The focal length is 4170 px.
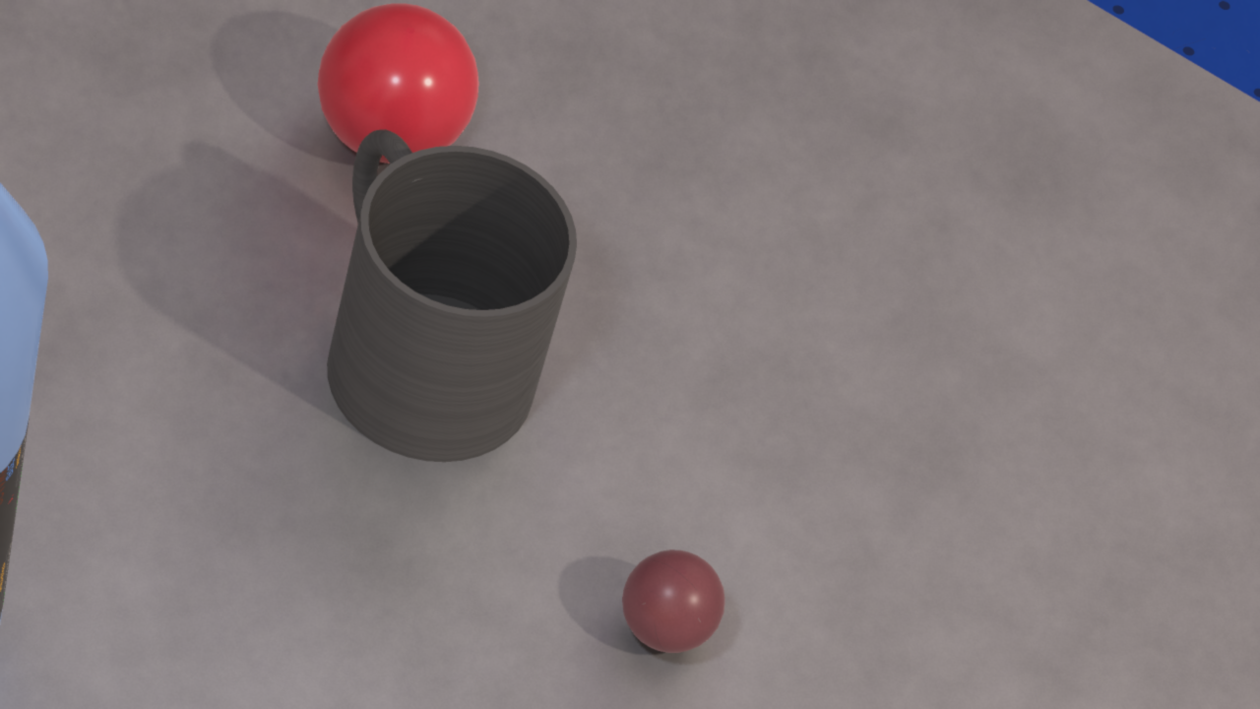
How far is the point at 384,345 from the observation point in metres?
1.62

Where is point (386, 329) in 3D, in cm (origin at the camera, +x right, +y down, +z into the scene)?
(-9.4, -1.0, 160.9)

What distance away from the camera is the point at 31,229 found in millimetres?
1383

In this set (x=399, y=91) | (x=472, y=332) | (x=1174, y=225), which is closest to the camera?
(x=472, y=332)

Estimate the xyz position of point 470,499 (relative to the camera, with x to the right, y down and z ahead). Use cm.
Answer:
(-6.3, 5.7, 165.2)

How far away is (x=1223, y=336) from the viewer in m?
1.78

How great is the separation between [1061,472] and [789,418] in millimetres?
115

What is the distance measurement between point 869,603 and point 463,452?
6.78 inches

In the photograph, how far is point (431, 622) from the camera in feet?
5.29

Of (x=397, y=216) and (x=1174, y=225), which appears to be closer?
(x=397, y=216)

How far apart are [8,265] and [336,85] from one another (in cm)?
37.1

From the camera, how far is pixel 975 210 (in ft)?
5.90

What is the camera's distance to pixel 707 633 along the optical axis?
1.61 metres

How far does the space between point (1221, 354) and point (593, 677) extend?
33.6 cm

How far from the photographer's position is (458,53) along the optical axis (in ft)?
5.63

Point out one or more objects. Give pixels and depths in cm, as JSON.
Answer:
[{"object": "mug", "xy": [455, 257], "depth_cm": 168.7}]

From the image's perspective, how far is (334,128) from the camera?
5.659 ft

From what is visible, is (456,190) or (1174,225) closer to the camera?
(456,190)
